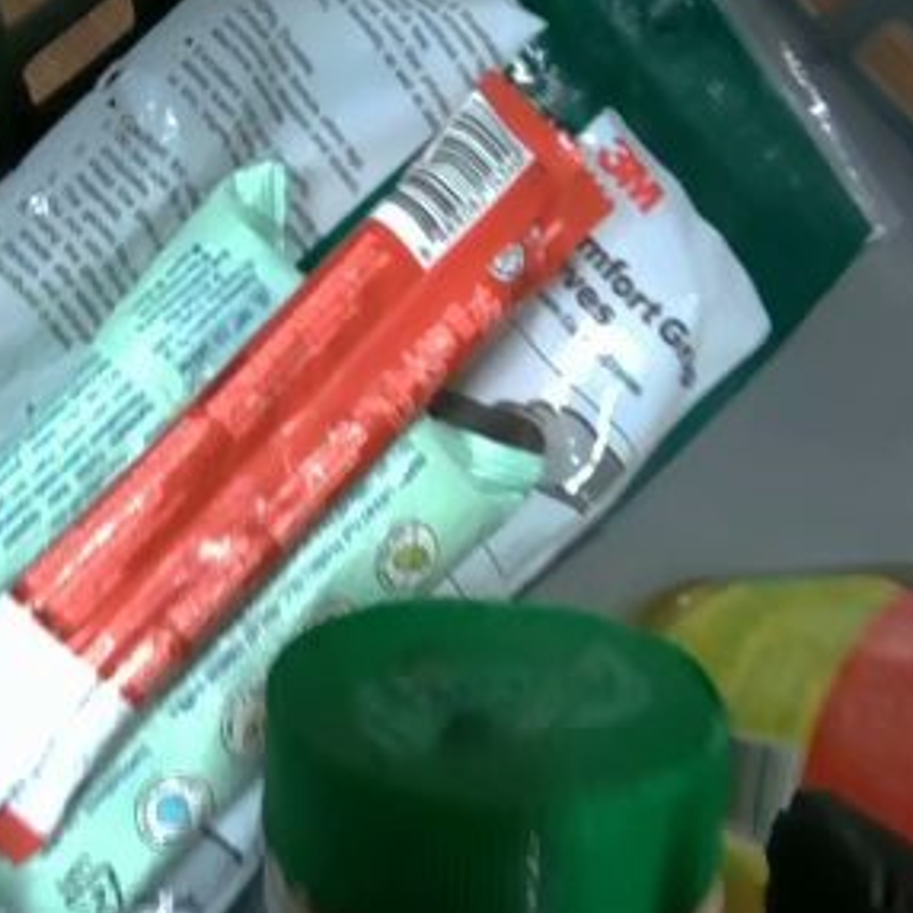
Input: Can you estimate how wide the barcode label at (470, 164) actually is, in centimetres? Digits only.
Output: 1.3
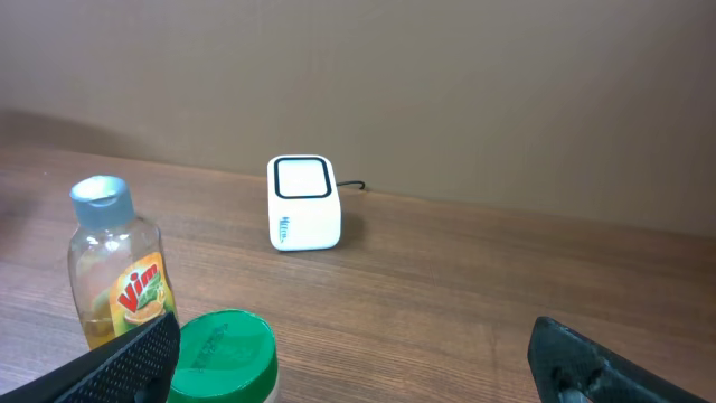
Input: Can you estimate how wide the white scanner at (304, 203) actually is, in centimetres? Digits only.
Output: 8.5
